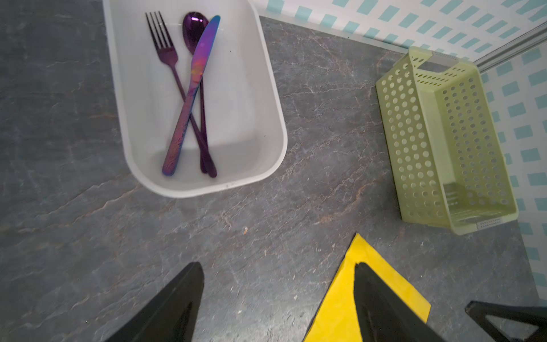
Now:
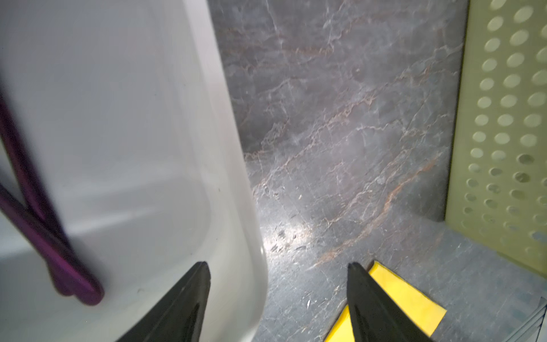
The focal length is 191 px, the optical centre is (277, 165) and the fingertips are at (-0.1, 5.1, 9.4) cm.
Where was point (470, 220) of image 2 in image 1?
[412, 210]
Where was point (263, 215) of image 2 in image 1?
[290, 183]
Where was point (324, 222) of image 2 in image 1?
[322, 196]
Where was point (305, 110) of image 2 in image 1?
[308, 140]
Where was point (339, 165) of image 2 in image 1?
[326, 167]
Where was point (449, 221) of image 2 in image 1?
[403, 216]
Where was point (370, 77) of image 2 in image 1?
[337, 130]
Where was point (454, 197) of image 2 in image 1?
[400, 198]
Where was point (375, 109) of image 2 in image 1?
[341, 143]
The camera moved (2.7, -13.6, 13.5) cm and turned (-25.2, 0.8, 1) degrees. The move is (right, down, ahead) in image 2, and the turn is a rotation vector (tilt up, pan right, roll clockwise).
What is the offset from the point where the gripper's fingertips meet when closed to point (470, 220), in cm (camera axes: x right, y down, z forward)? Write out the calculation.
Same point in image 1: (412, 210)
Lens distortion: small
With the camera's turn undone = (412, 210) rotated by (25.2, -0.8, -1) degrees = (408, 122)
Parallax in y = 122 - 220 = -98 px
Pixels from centre = 122 - 165 = -43 px
Depth = (focal length * move down - pixels from centre * move ahead) / parallax = (191 * (-13.6) - (-43) * 13.5) / (-98) = (-2597.6 - (-580.5)) / (-98) = -2017.1 / (-98) = 20.6 cm
Right of the camera: about 20.9 cm
Down from the camera: about 5.6 cm
Offset = (right, down, depth) - fingertips = (20.9, 5.6, 20.6) - (-0.1, 5.1, 9.4) = (21.0, 0.5, 11.2) cm
Would closing now pinch that exact spot? no
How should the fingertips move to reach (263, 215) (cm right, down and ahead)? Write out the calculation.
Same point in image 1: (290, 183)
Lens distortion: small
With the camera's turn undone = (290, 183) rotated by (25.2, -0.8, -1) degrees = (288, 96)
Parallax in y = 96 - 215 = -119 px
Pixels from centre = 96 - 165 = -69 px
Depth = (focal length * move down - pixels from centre * move ahead) / parallax = (191 * (-13.6) - (-69) * 13.5) / (-119) = (-2597.6 - (-931.5)) / (-119) = -1666.1 / (-119) = 14.0 cm
Right of the camera: about -1.0 cm
Down from the camera: about 3.4 cm
Offset = (right, down, depth) - fingertips = (-1.0, 3.4, 14.0) - (-0.1, 5.1, 9.4) = (-0.9, -1.7, 4.6) cm
Would closing now pinch that exact spot? no
